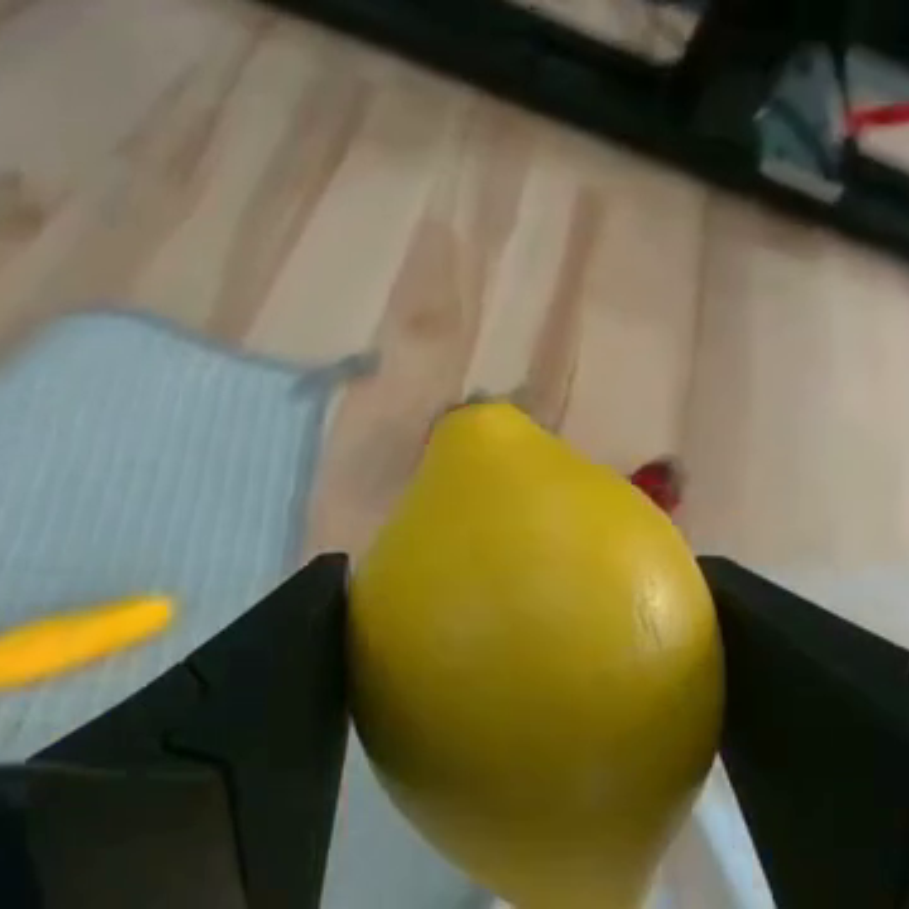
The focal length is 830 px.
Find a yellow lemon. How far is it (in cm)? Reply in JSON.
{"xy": [534, 642], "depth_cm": 8.1}
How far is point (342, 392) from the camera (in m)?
0.317
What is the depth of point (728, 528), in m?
0.334
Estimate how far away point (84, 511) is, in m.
0.256
